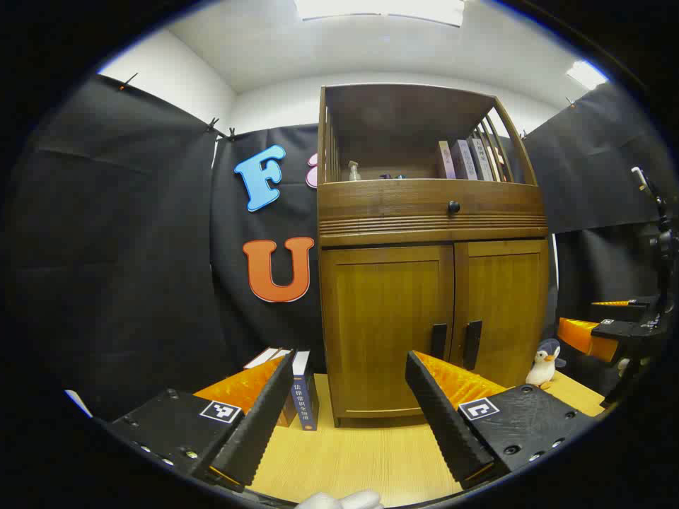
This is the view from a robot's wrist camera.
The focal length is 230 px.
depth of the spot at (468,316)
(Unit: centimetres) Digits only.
40.6
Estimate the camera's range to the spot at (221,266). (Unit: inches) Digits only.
35.4
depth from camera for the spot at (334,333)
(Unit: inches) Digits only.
17.5
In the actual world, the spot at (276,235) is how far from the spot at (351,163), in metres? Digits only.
0.448
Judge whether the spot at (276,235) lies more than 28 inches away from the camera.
Yes.
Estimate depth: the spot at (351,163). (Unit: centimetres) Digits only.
74.9
